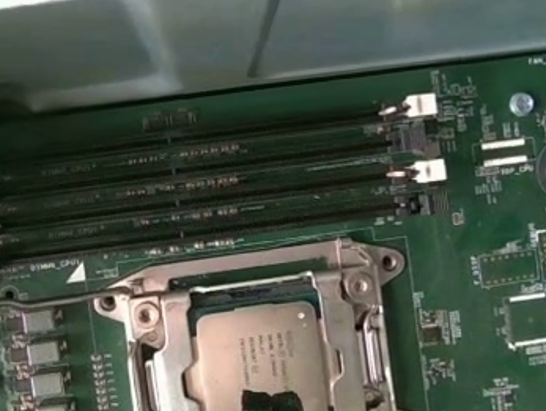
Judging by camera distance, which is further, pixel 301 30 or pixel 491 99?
pixel 491 99

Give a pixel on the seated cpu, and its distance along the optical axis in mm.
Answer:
[263,347], 200 mm

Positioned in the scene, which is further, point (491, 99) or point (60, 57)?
point (491, 99)

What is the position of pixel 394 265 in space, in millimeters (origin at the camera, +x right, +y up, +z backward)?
(40, -20, -213)

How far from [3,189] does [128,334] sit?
0.062 meters

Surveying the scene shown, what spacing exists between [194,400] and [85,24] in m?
0.125

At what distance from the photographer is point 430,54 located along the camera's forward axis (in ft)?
0.656

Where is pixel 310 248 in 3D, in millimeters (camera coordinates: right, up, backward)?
(12, -14, -207)

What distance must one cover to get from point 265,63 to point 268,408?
0.299ft

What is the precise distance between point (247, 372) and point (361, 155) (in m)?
0.079

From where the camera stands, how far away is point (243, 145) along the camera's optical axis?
0.204 meters

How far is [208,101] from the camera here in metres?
0.204

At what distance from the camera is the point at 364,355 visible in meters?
0.206

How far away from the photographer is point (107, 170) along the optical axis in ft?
0.659

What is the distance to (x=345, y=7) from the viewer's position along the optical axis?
0.124 metres

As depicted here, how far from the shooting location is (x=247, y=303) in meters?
0.202

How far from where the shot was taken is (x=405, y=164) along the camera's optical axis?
202mm

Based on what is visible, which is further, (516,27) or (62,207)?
(62,207)
